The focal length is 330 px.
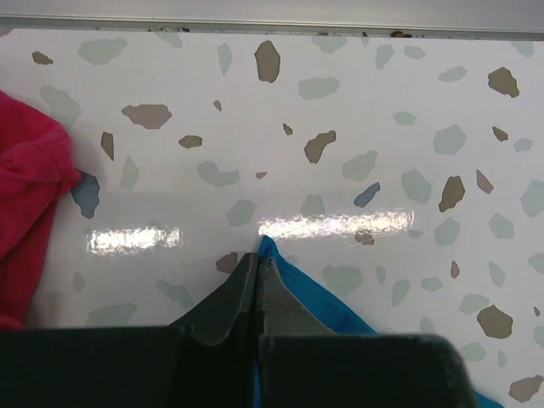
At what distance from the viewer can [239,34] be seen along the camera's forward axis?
0.515 feet

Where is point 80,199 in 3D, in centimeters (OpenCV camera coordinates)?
(-8.6, -0.3, 14.3)

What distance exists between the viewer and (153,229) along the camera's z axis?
5.79 inches

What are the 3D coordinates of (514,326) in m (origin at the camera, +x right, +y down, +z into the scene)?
(0.124, 0.063, 0.171)

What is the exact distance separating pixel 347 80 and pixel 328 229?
0.074 metres

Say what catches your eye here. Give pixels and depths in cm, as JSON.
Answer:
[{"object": "magenta shirt", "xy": [25, 195], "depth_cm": 12.1}, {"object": "teal cloth", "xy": [320, 298], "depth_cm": 15.5}]

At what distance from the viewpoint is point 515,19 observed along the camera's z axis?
0.178 metres

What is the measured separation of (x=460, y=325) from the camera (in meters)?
0.167

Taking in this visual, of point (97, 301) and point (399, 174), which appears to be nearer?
point (97, 301)

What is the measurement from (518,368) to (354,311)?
0.312 feet

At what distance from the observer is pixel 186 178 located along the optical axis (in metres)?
0.150

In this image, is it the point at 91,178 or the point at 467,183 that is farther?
the point at 467,183

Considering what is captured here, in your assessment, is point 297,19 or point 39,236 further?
point 297,19

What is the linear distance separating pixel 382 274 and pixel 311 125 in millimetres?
81

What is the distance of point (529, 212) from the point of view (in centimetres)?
17.5

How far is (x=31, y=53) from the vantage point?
14.3 centimetres

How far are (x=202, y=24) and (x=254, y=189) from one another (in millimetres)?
83

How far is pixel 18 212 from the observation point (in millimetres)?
121
